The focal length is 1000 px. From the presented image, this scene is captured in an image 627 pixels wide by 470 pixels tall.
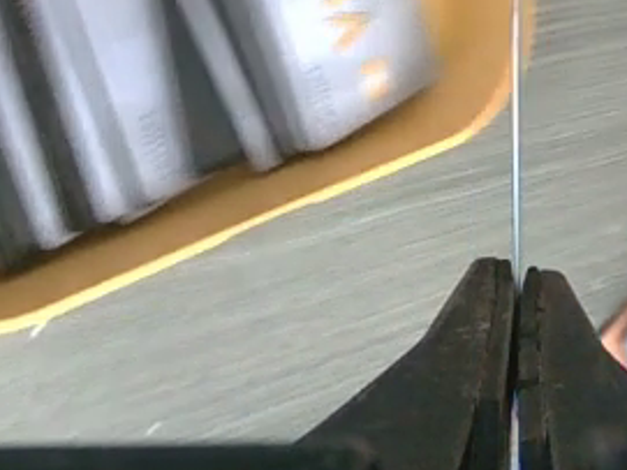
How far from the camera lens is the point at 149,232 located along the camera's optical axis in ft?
0.878

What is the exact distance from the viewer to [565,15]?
1.141 ft

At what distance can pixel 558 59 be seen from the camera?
35.0cm

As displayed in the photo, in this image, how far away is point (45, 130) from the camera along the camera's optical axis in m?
0.254

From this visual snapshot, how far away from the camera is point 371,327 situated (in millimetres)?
334

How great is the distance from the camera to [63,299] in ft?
0.806

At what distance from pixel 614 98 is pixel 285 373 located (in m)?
0.160

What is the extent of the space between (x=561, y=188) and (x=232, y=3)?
0.153m

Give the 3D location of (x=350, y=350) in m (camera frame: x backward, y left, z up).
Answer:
(-0.332, -0.014, -0.037)

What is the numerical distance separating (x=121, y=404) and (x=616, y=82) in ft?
0.679

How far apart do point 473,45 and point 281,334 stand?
107mm

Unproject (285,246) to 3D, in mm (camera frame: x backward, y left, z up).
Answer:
(-313, 7, -3)

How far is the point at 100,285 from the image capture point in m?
0.251

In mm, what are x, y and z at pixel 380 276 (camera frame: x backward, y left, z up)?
(-331, -23, -13)

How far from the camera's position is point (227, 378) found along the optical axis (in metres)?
0.313

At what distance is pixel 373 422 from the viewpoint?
3.34 inches

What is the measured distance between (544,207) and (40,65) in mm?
187

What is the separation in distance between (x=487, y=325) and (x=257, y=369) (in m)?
0.213

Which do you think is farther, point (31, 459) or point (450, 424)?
point (450, 424)
